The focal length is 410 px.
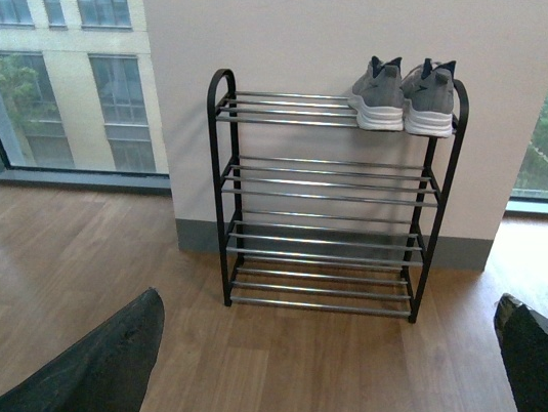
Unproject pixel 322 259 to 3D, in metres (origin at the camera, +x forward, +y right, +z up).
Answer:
(1.102, 0.131, -0.146)

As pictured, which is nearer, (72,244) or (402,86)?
(402,86)

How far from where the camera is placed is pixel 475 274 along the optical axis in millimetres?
1071

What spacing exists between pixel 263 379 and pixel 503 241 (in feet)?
2.802

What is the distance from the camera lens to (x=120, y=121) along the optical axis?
5.239ft

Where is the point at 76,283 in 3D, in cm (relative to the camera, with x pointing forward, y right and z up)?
(111.2, -53.3, -20.9)

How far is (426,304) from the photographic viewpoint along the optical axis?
3.174 ft

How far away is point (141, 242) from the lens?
126.8 centimetres

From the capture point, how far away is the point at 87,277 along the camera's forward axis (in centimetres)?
113.3

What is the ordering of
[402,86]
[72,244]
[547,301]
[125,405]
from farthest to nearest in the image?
[72,244] > [547,301] > [402,86] > [125,405]

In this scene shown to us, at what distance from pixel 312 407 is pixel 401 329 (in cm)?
28.0

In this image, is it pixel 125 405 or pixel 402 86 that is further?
pixel 402 86

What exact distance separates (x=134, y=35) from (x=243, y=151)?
705mm

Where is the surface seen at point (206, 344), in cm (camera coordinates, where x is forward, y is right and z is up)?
(88.3, -14.6, -30.1)

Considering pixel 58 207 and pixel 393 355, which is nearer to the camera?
pixel 393 355

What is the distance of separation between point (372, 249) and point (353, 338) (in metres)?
0.301

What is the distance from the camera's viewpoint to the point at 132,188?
1.533 m

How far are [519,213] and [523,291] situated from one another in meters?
0.423

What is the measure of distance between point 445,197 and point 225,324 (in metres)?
0.555

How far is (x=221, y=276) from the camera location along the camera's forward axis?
3.545 ft

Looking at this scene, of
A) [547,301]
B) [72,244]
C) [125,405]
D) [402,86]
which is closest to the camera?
[125,405]

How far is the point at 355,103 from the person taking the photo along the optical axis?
2.536 ft

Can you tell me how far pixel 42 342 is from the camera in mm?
934
